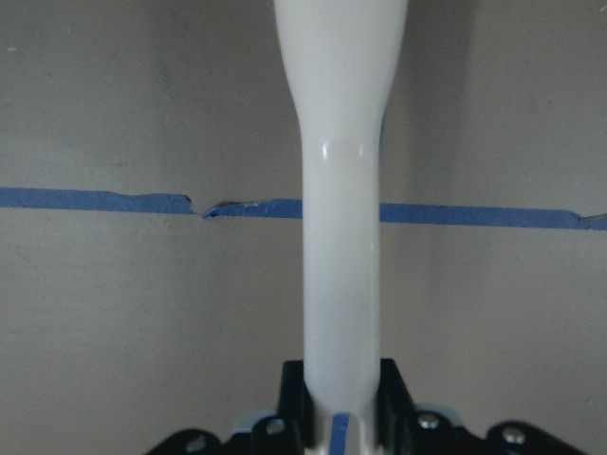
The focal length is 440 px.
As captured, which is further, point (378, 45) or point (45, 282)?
point (45, 282)

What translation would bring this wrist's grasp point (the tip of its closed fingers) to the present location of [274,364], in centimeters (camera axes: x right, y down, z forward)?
(-2.9, 1.9, 8.8)

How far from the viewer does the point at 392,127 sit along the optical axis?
7.79 inches

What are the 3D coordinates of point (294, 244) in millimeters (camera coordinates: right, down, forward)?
(-5, 8, 220)

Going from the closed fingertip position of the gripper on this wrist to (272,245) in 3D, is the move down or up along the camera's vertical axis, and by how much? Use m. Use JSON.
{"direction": "up", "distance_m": 0.049}

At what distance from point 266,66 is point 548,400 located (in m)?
0.246

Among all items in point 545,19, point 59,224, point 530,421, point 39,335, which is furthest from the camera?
point 530,421

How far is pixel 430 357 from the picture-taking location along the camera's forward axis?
24.7 centimetres

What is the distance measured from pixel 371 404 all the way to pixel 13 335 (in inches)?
8.07

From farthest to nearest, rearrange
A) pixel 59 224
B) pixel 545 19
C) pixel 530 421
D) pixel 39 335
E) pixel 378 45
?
1. pixel 530 421
2. pixel 39 335
3. pixel 59 224
4. pixel 545 19
5. pixel 378 45

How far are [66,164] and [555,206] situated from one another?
233 millimetres

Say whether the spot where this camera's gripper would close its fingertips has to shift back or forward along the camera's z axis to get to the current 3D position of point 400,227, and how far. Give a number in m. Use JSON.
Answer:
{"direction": "forward", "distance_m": 0.057}

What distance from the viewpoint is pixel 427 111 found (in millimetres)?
196

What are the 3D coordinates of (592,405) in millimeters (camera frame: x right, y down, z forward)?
(173, 106, 263)

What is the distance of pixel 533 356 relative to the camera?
0.248 metres

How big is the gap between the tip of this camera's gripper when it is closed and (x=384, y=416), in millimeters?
27

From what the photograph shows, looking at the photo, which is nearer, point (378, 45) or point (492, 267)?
point (378, 45)

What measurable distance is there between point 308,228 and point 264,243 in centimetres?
8.8

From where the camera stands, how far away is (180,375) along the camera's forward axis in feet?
0.820

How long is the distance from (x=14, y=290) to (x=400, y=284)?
0.200 meters

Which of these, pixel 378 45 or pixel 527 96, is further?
pixel 527 96

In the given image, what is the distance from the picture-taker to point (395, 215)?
21.4cm

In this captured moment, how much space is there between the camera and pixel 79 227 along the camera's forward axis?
0.215m

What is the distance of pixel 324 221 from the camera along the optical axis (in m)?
0.130

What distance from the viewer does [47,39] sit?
7.19 inches

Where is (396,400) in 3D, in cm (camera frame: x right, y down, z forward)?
(2.7, 5.0, 12.9)

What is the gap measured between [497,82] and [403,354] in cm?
14.7
